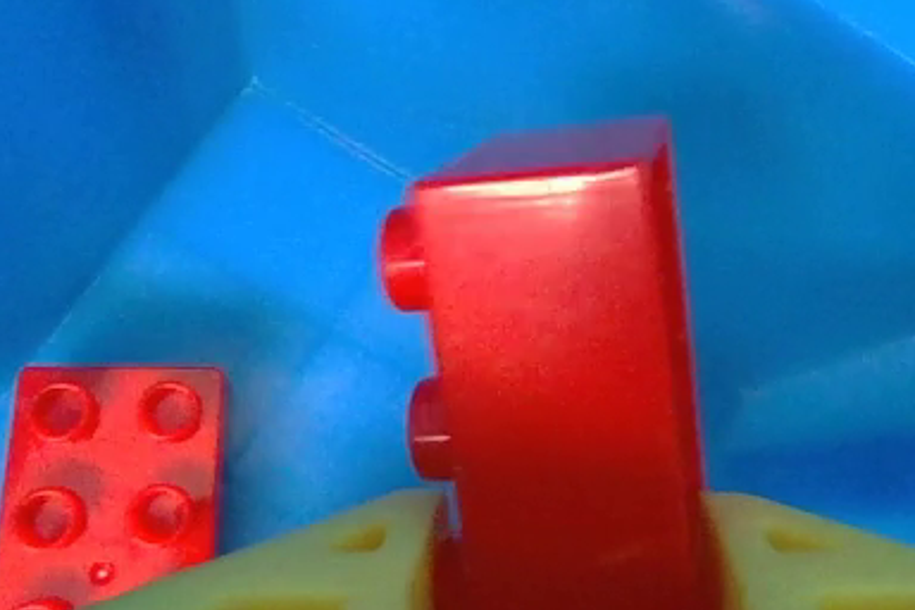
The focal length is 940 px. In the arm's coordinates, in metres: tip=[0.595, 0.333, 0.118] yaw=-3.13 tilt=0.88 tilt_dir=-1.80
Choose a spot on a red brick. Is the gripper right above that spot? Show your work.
Red brick: pixel (558, 351)
Going straight down, the gripper lands at: (574, 537)
Gap right in the image ~ -0.008 m
Gap up in the image ~ 0.014 m
Image right, in the arm's axes = (cos(yaw), sin(yaw)) = (cos(-3.13), sin(-3.13)) = (-1.000, -0.012)
Image up, in the arm's axes = (-sin(yaw), cos(yaw)) = (0.012, -1.000)
Move = gap right * image right + gap up * image up = -0.008 * (-1.000, -0.012) + 0.014 * (0.012, -1.000) = (0.008, -0.014) m
New position = tip + move = (0.595, 0.333) + (0.008, -0.014) = (0.603, 0.319) m
Distance to move = sqrt(0.008**2 + (-0.014)**2) = 0.016 m
Lined up (within 0.02 m)? 0.016 < 0.02, so yes
